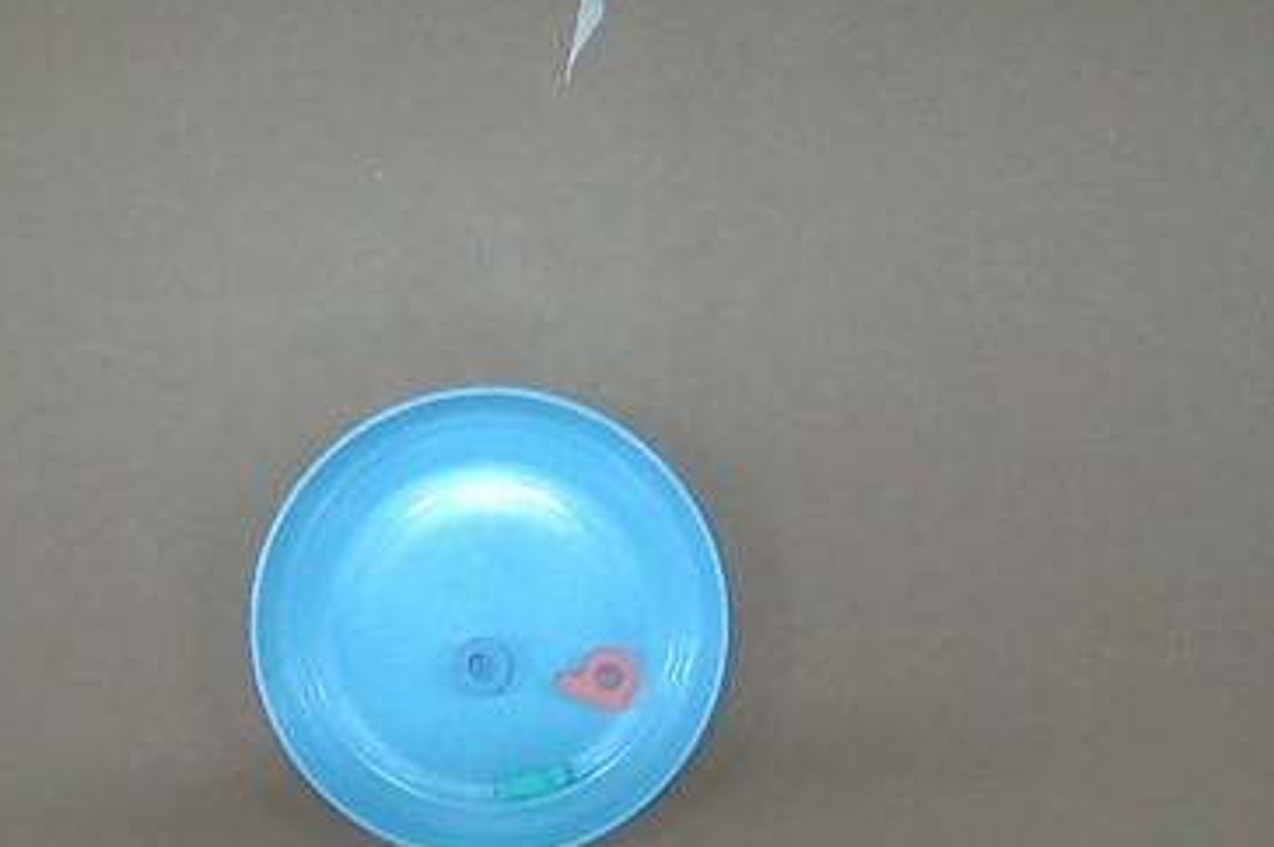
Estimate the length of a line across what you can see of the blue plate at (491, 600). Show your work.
Physical size: about 19.6 cm
Edge pixels: (253, 626), (726, 626)
Size in the image = 726 - 253 = 473 px
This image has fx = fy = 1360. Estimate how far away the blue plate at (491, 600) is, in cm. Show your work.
Distance = focal length * physical size / size in the image = 1360 * 19.6 / 473 = 56.4 cm
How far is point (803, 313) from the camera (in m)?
0.574
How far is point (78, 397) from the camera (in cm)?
57.9
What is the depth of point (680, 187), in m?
0.570
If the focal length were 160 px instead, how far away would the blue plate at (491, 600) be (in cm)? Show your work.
Distance = focal length * physical size / size in the image = 160 * 19.6 / 473 = 6.6 cm
